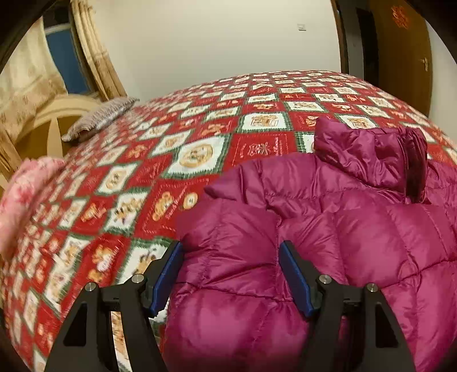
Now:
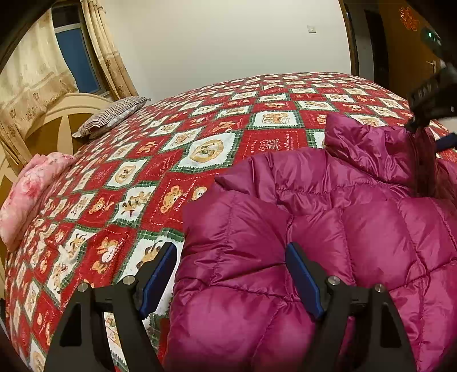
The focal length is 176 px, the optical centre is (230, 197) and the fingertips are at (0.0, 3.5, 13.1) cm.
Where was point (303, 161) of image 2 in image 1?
[292, 167]
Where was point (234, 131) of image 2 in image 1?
[223, 135]
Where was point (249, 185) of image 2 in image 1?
[238, 192]
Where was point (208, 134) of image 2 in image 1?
[198, 138]
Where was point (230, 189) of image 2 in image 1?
[219, 197]
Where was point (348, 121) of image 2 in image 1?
[338, 126]
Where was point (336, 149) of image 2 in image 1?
[325, 154]
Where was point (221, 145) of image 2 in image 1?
[210, 150]
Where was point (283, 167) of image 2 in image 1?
[272, 173]
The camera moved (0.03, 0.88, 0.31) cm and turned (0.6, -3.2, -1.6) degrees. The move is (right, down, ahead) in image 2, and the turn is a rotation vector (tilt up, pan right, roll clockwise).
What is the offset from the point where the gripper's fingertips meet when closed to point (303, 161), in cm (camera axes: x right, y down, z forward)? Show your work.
Same point in image 1: (292, 167)
Lens distortion: small
Corrected for the turn = (292, 167) rotated by (-0.6, 3.2, 1.6) degrees = (304, 170)
Disparity in y = 170 - 161 = 9 px, too small to triangulate
Estimated depth ≈ 15.7 cm
Right of the camera ≈ 7.1 cm
Down from the camera ≈ -3.4 cm
From the fingertips = (right, down, depth) - fingertips = (7.1, -3.4, 15.7) - (0.0, 3.5, 13.1) = (7.1, -6.9, 2.6) cm
Between the fingers? no
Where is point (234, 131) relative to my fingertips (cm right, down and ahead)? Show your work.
Same point in image 1: (223, 135)
Lens distortion: small
Corrected for the turn = (223, 135) rotated by (-0.6, 3.2, 1.6) degrees = (235, 137)
Disparity in y = 137 - 131 = 6 px, too small to triangulate
Estimated depth ≈ 27.6 cm
Right of the camera ≈ 0.7 cm
Down from the camera ≈ -10.8 cm
From the fingertips = (right, down, depth) - fingertips = (0.7, -10.8, 27.6) - (0.0, 3.5, 13.1) = (0.7, -14.3, 14.5) cm
Between the fingers? no
